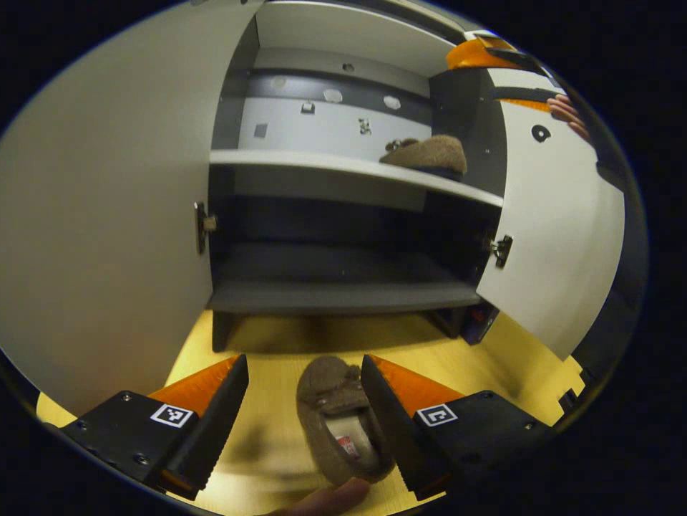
Does pixel (262, 120) sit beyond the 59cm mark from the camera?
No.
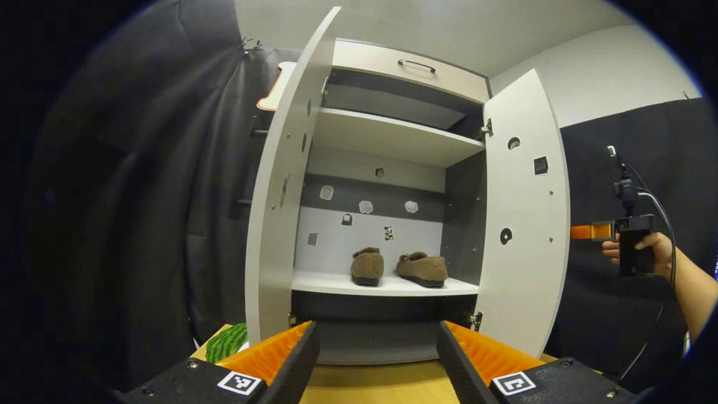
Does the white shoe cabinet at (395, 142) sit beyond the 30cm mark from the camera?
Yes.
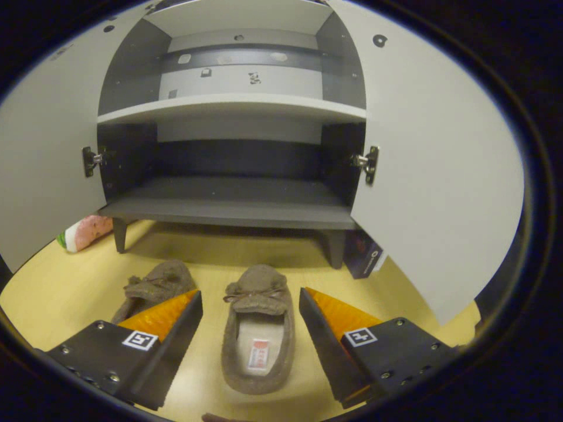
Does pixel (185, 186) sit beyond the 80cm mark from the camera?
No.
